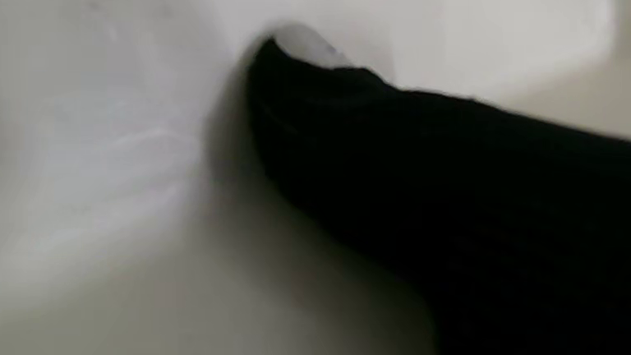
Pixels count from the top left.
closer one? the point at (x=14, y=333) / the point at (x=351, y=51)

The point at (x=14, y=333)

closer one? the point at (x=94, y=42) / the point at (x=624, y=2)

The point at (x=94, y=42)

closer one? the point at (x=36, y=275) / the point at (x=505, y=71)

The point at (x=36, y=275)

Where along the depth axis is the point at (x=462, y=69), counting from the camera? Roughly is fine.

Around 0.16 m

